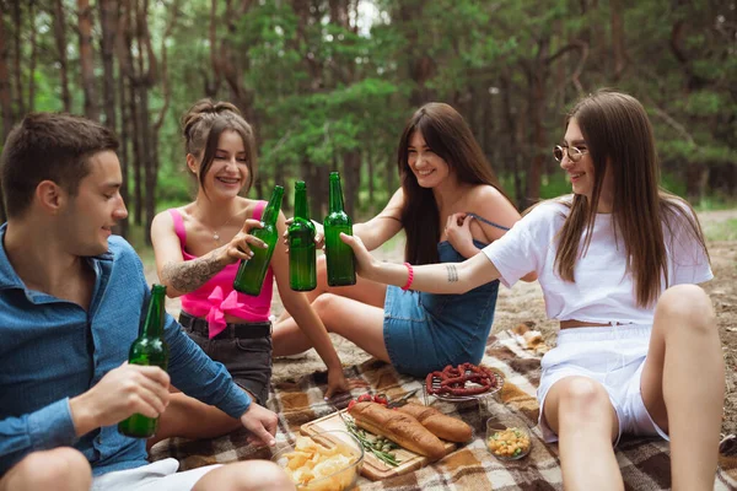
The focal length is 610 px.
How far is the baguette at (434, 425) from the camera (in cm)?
288.1
